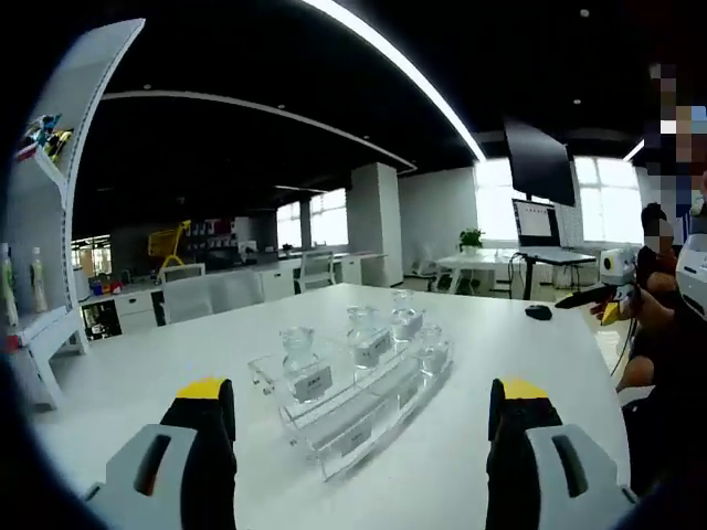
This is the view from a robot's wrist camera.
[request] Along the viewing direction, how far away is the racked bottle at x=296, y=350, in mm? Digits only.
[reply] 241
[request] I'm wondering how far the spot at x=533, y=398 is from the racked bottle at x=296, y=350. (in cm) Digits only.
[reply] 22.8
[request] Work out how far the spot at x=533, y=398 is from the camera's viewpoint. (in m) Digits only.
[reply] 0.069
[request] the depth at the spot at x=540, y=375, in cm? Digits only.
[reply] 30.3
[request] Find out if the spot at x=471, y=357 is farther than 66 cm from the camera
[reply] No.
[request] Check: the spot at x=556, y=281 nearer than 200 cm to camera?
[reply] No.
